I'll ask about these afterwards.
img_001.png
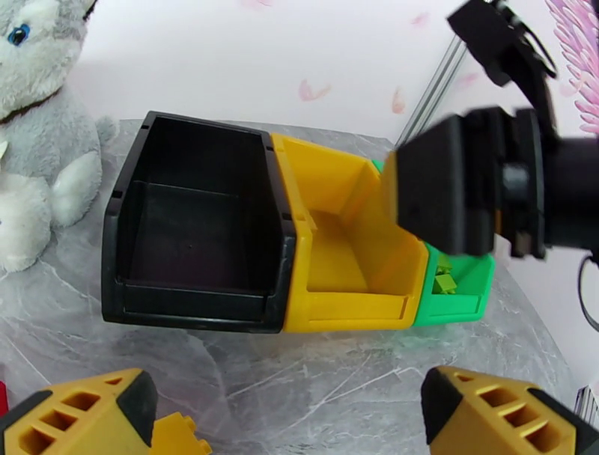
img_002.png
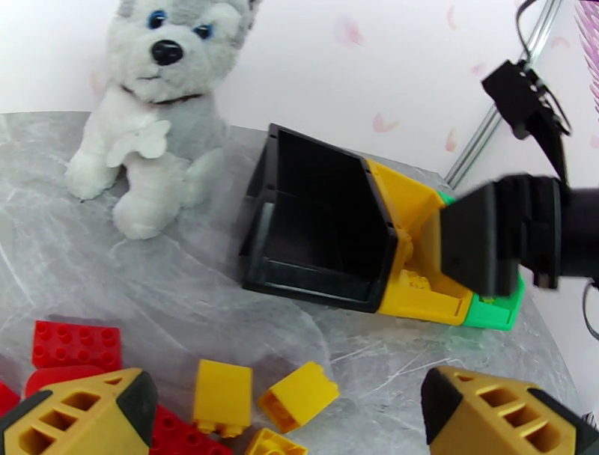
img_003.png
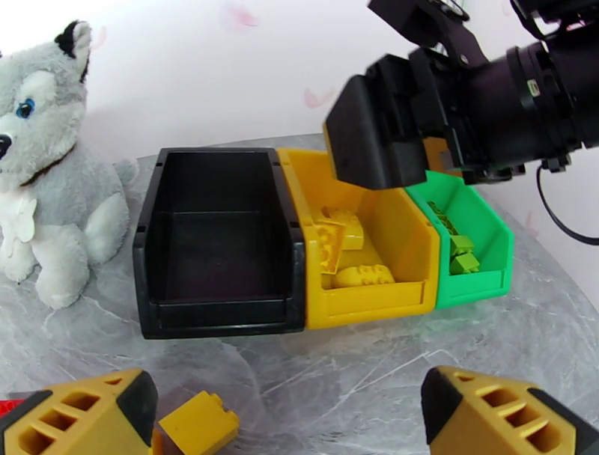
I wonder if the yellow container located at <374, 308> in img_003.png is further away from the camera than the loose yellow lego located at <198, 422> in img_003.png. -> yes
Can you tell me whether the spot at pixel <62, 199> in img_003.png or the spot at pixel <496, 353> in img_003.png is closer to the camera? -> spot at pixel <62, 199> in img_003.png
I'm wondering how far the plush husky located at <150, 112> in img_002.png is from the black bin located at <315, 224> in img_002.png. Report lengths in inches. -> 9
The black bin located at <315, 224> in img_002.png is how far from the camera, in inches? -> 14
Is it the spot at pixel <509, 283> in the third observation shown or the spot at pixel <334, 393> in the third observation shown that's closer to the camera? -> spot at pixel <334, 393> in the third observation shown
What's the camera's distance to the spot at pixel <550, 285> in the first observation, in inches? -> 18
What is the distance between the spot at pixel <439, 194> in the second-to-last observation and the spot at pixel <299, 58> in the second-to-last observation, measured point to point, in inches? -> 11
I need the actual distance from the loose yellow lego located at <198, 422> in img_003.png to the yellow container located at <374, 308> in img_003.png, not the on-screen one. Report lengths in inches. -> 6
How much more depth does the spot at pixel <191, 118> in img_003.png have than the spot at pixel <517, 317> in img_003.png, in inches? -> 5
